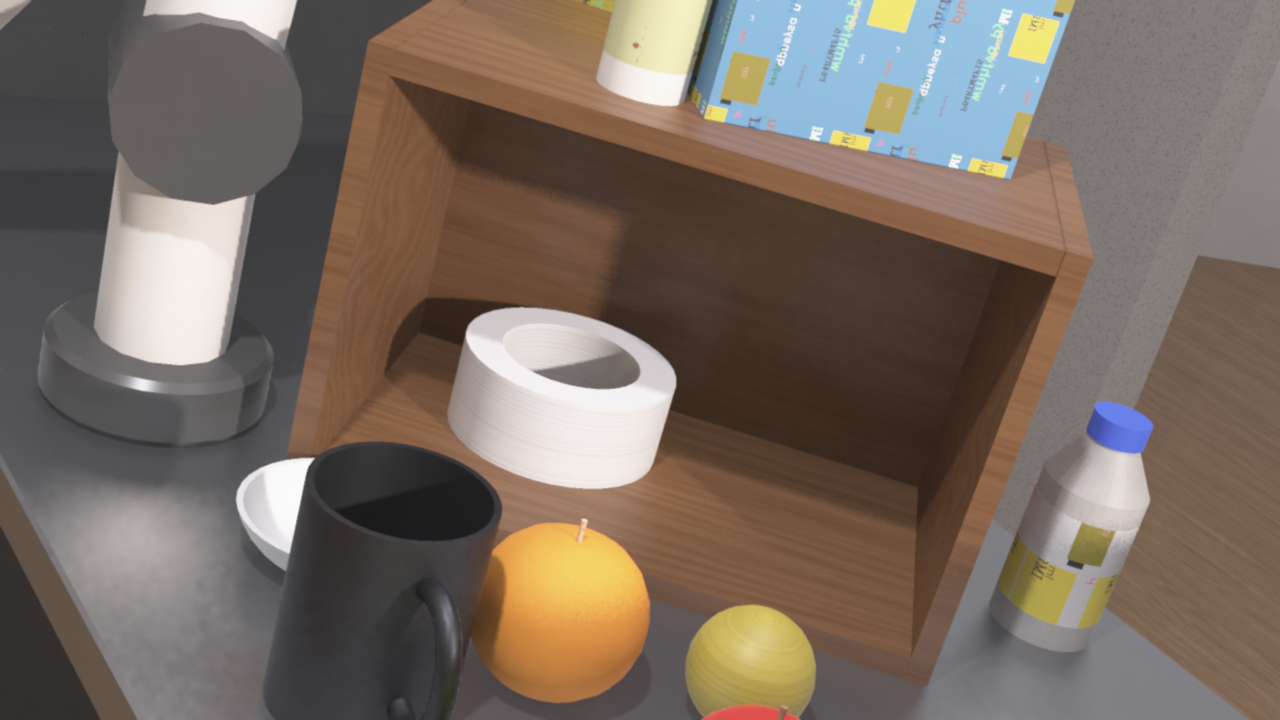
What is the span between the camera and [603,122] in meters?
0.76

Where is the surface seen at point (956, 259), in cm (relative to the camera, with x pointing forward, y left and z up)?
(95.4, -17.4, 5.5)

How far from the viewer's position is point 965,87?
2.644 ft

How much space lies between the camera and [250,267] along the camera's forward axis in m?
1.08

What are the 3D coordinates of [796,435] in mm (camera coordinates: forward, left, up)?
(1008, -91, -44)

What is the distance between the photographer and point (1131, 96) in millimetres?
2723

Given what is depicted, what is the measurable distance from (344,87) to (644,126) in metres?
0.68

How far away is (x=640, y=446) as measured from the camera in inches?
35.88

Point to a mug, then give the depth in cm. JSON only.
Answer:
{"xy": [380, 585], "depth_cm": 64.7}

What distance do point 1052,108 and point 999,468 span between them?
2176mm

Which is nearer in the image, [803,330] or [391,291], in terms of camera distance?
[391,291]

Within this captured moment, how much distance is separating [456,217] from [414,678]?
1.256ft

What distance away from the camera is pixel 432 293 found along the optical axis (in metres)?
1.01

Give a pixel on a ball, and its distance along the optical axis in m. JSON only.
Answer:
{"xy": [750, 662], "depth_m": 0.728}

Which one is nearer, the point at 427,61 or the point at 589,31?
the point at 427,61

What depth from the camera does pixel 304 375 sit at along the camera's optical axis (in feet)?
2.72

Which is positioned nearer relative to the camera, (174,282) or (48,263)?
(174,282)

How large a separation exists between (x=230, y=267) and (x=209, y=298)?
1.8 cm

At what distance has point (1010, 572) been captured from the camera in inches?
35.62
